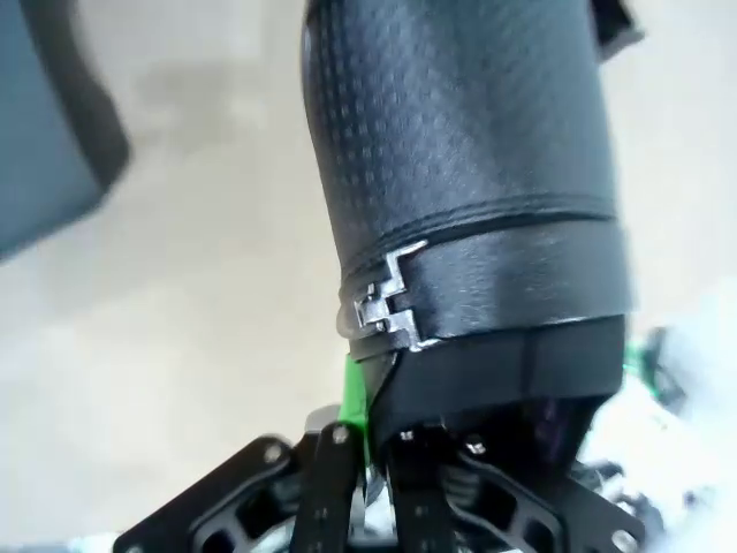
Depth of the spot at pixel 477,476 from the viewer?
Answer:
Approx. 8.9 centimetres
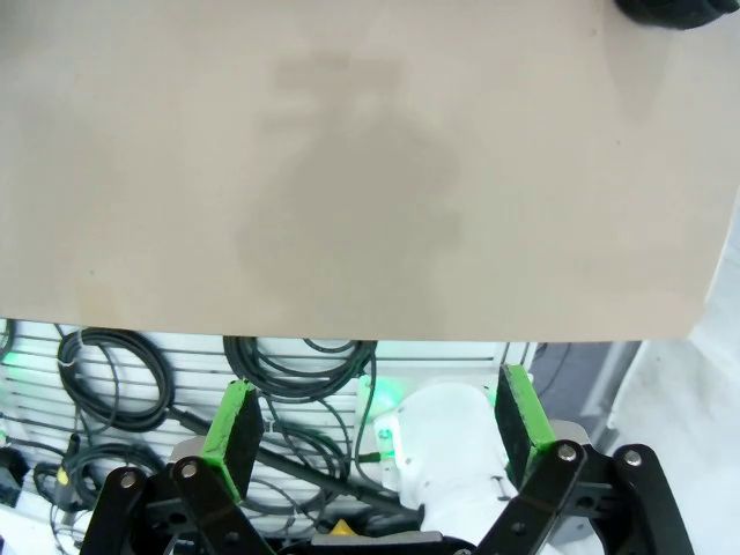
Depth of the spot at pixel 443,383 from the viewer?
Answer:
Approx. 52.7 centimetres
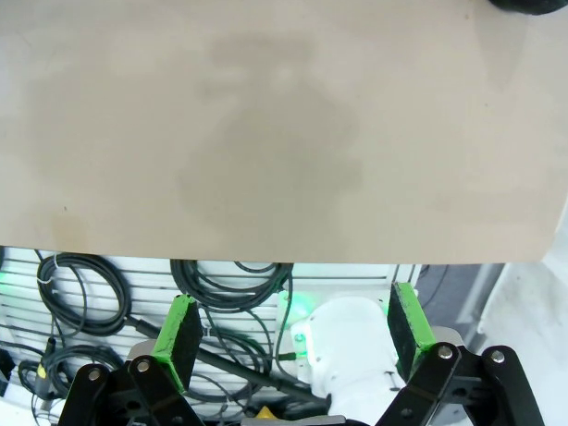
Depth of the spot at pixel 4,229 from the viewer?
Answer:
Approx. 28.9 centimetres
